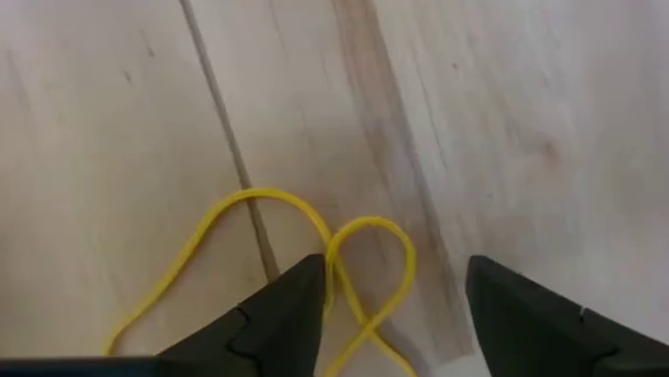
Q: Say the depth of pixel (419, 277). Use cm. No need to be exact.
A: 11
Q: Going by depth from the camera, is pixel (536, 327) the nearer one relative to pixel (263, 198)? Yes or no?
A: Yes.
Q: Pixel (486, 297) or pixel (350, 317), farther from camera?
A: pixel (350, 317)
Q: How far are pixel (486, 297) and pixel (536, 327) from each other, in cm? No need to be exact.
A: 2
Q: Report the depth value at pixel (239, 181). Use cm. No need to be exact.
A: 11
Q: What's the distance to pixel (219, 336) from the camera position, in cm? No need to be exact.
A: 6
